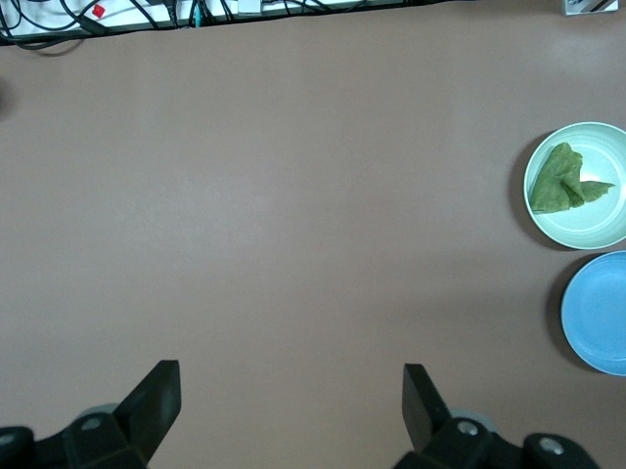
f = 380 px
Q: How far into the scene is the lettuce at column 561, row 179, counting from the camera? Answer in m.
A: approx. 0.591 meters
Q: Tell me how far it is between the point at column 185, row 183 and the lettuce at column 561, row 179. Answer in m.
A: approx. 0.607 meters
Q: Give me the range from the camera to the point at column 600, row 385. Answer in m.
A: approx. 0.616 meters
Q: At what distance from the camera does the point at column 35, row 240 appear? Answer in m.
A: approx. 0.644 meters
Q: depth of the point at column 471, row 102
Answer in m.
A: approx. 0.616 meters
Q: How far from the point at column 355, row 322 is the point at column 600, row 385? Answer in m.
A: approx. 0.413 meters
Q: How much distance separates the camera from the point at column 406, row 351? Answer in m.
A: approx. 0.625 meters
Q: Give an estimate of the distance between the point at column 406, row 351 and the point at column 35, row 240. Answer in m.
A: approx. 0.656 meters
